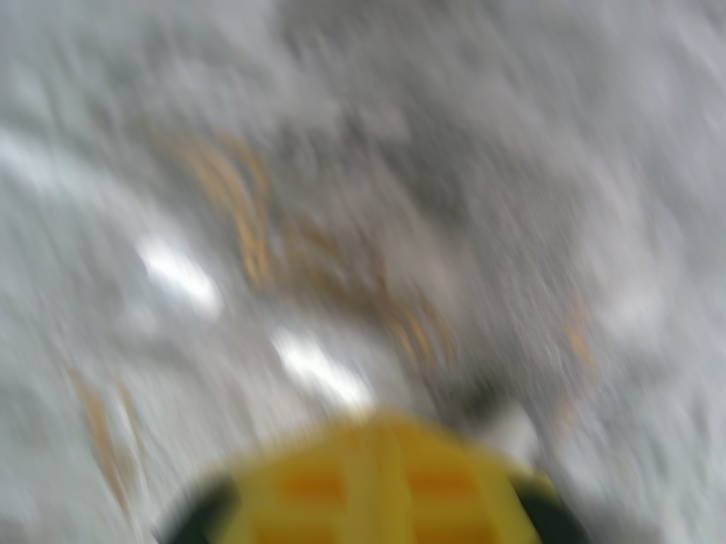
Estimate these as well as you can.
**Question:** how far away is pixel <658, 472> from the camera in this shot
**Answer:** 131 mm

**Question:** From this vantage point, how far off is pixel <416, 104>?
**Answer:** 81 mm

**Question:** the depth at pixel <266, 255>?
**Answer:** 95 mm

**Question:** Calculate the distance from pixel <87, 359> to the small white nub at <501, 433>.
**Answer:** 102 mm

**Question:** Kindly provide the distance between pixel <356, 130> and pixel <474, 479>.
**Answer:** 63 mm

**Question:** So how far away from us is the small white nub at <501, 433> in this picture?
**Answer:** 108 mm

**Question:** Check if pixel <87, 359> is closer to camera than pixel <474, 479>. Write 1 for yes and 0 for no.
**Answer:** 0

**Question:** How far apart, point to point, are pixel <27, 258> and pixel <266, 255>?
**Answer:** 50 mm

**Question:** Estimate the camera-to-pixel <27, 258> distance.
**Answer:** 93 mm

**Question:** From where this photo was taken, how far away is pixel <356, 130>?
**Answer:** 83 mm

